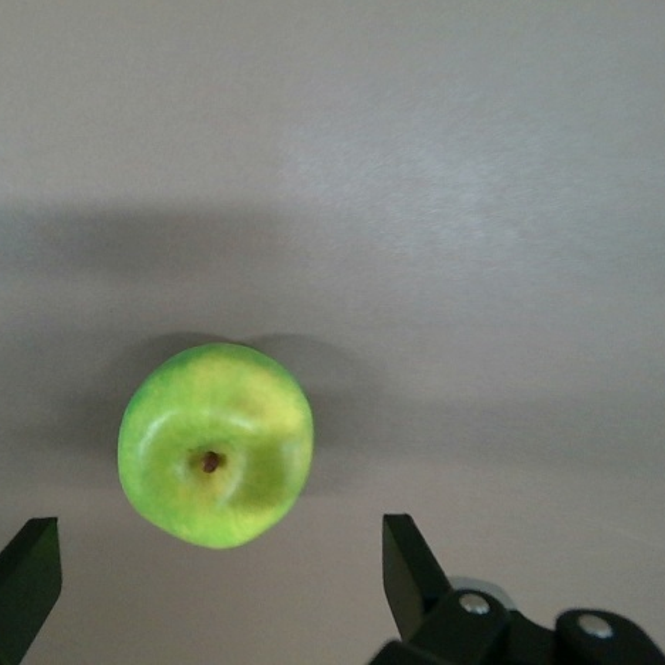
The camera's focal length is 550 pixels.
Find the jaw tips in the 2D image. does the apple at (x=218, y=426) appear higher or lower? higher
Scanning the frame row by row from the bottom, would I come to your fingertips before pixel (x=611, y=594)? no
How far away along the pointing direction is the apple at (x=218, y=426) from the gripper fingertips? about 4.0 cm
